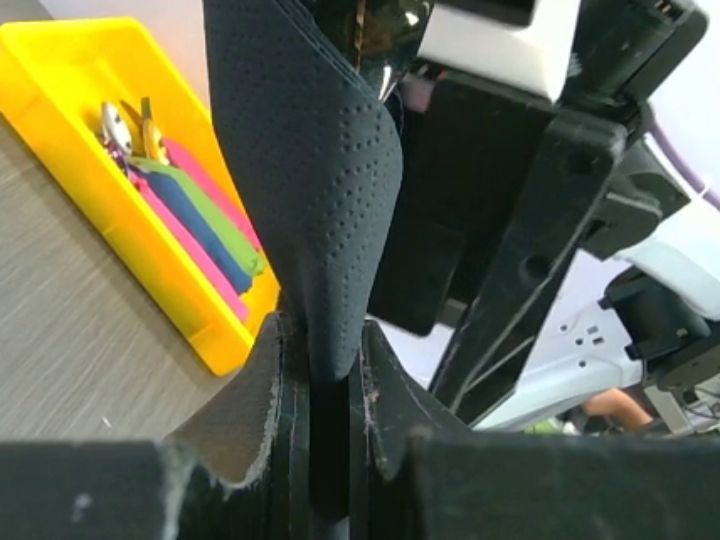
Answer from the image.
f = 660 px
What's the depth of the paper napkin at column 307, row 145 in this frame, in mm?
93 millimeters

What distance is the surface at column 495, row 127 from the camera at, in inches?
8.1 inches

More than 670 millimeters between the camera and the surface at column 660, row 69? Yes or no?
no

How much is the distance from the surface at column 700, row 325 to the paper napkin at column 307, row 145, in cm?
49.0 centimeters

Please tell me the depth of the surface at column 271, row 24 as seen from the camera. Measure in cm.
8.9 centimeters

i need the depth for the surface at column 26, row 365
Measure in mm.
456 millimeters

